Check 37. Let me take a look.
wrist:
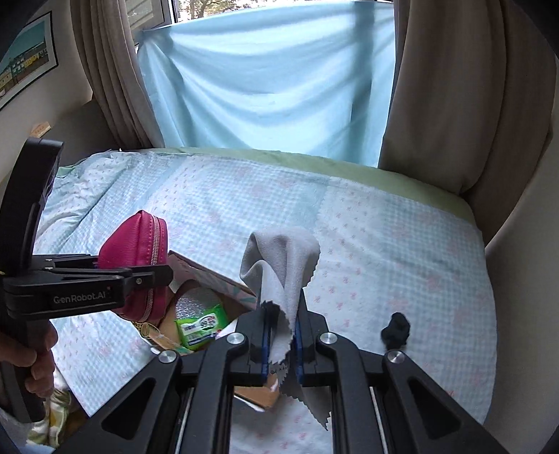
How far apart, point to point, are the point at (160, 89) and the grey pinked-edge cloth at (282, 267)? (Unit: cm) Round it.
About 137 cm apart.
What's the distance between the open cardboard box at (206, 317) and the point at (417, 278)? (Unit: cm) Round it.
roughly 47 cm
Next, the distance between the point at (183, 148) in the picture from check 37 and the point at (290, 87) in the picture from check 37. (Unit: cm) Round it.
About 56 cm, straight-line.
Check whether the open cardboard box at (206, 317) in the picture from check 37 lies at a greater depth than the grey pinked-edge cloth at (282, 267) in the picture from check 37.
yes
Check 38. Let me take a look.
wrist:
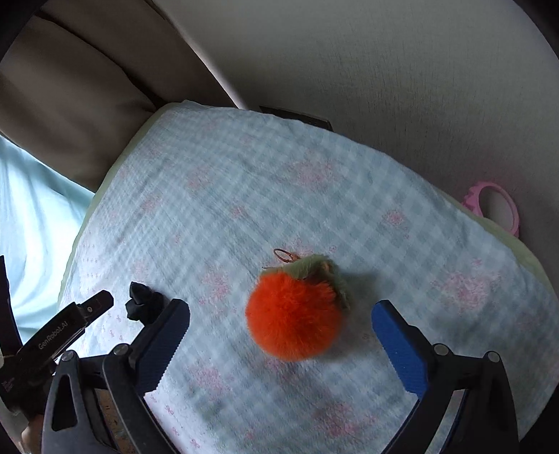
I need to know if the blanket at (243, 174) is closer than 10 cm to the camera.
no
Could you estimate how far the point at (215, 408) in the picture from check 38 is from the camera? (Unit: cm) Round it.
The point at (215, 408) in the picture from check 38 sits about 19 cm away.
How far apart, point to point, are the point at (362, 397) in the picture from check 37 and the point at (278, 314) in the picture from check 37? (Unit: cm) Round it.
Close to 5 cm.
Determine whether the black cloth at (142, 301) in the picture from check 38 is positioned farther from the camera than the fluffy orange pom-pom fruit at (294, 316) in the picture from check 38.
yes
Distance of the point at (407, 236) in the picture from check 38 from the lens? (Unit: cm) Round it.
The camera is 18 cm from the point at (407, 236) in the picture from check 38.
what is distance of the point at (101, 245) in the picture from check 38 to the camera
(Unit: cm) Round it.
I'd estimate 39 cm.
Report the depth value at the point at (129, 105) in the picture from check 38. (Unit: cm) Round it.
47 cm, roughly.
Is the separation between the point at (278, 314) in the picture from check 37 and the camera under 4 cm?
no
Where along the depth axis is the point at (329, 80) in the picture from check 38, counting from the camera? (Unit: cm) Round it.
Roughly 35 cm.
